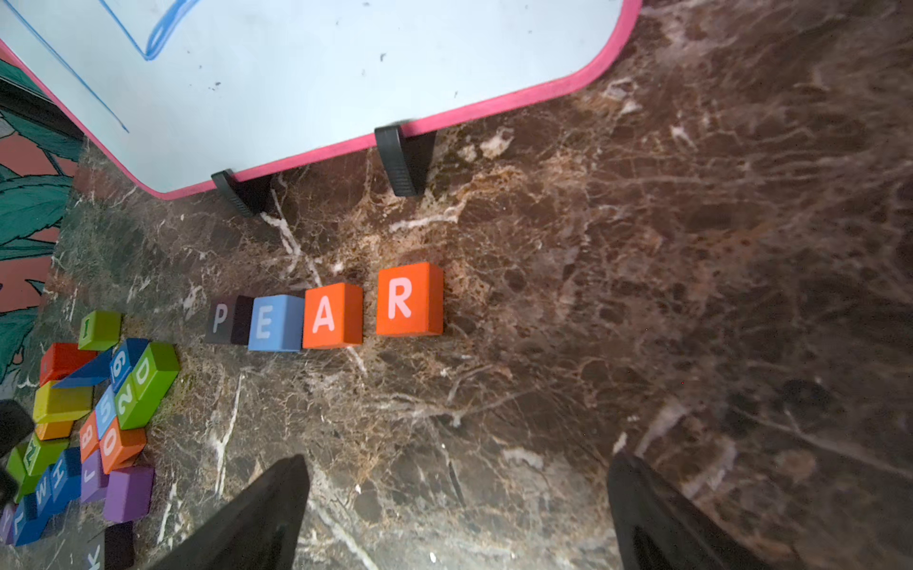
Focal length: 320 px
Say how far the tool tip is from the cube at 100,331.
15.2 inches.
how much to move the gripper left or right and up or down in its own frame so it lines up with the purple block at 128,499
Left 9.1 inches and down 5.4 inches.
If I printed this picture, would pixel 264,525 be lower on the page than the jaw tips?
Yes.
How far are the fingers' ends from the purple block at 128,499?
11.0 inches.
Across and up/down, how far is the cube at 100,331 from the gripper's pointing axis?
Left 13.0 inches and down 2.9 inches.
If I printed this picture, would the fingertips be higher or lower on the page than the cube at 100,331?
Lower.
